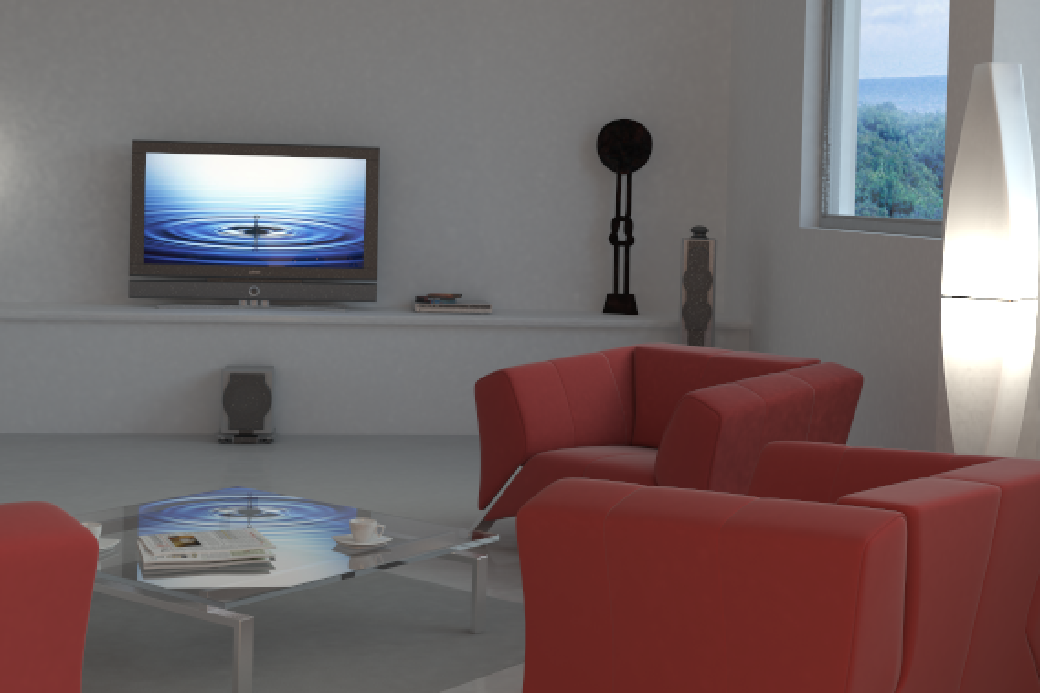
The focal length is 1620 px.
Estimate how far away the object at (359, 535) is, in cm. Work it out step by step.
Edge pixels: (333, 536), (392, 538)
True size ≈ 17.2 cm
Size in pixels = √((392 − 333)² + (538 − 536)²) = 59 px
Distance = focal length × true size ÷ size in pixels = 1620 × 17.2 ÷ 59 = 472.3 cm
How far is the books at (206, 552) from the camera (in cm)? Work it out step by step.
Edge pixels: (138, 553), (272, 544)
True size ≈ 37.9 cm
Size in pixels = √((272 − 138)² + (553 − 544)²) = 134 px
Distance = focal length × true size ÷ size in pixels = 1620 × 37.9 ÷ 134 = 458.2 cm
